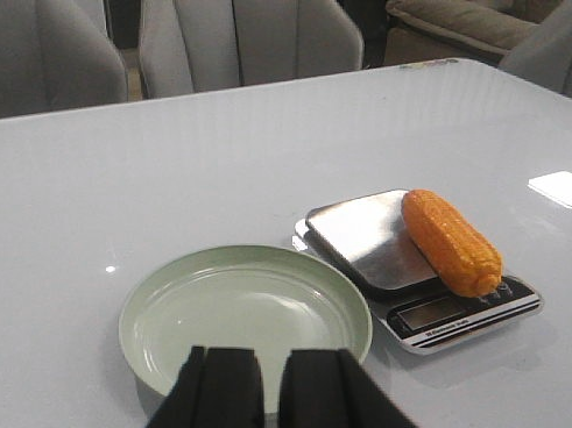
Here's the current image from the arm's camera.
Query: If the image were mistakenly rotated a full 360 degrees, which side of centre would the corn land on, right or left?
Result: right
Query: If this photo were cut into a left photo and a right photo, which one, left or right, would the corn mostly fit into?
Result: right
